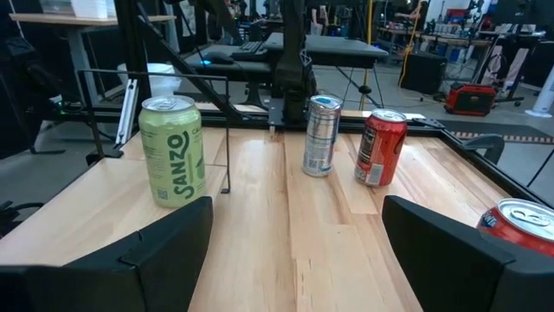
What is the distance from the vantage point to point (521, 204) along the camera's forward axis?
24.8 cm

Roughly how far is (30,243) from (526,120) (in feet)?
15.112

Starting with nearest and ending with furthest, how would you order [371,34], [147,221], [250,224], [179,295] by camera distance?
[179,295]
[147,221]
[250,224]
[371,34]

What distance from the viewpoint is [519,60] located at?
11.636 ft

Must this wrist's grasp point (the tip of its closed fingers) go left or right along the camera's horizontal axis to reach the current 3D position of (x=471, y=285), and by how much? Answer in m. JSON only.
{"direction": "right", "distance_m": 0.035}

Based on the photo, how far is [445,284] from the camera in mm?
74

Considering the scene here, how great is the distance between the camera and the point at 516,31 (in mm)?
3548

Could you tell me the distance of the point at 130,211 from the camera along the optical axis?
32.7 cm

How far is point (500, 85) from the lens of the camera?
12.220 feet

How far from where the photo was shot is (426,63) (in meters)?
4.111

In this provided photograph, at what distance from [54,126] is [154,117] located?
292.7 cm

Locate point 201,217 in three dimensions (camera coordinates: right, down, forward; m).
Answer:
(-0.024, 0.020, 0.093)

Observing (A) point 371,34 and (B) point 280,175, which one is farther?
(A) point 371,34

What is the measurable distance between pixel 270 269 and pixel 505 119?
427.6cm

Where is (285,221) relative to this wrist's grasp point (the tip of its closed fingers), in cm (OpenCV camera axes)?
(0.4, 7.0, 28.4)

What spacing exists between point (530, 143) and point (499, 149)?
3076 millimetres

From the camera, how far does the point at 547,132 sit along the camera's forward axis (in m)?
3.083

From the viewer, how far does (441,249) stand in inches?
2.92

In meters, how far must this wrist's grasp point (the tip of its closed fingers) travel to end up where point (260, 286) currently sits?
0.225

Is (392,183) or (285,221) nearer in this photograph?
(285,221)

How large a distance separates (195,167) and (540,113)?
4.796 m

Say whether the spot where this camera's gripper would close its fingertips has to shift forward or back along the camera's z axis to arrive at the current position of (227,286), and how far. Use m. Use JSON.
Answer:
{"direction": "forward", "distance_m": 0.186}

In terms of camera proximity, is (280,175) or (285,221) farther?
(280,175)

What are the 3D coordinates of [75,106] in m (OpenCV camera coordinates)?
(-0.499, -0.130, 0.698)

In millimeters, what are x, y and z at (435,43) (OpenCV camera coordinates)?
(2538, -1793, 4376)

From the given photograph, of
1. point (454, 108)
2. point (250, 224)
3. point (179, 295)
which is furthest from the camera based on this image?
point (454, 108)

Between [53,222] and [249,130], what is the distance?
0.434m
